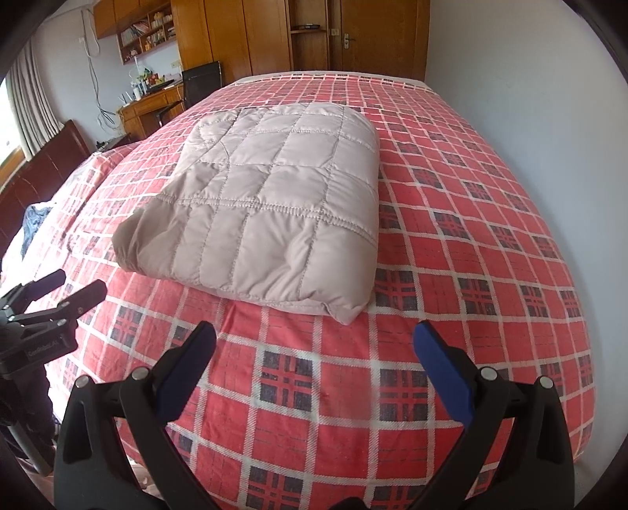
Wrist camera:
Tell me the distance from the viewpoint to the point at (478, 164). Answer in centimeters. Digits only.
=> 38.5
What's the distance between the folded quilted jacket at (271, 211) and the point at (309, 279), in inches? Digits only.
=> 2.2
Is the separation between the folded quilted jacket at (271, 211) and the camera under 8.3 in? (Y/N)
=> Y
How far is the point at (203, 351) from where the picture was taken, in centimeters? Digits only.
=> 9.0
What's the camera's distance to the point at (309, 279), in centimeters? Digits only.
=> 15.3
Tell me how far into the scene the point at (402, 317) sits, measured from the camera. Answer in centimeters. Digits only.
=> 19.4
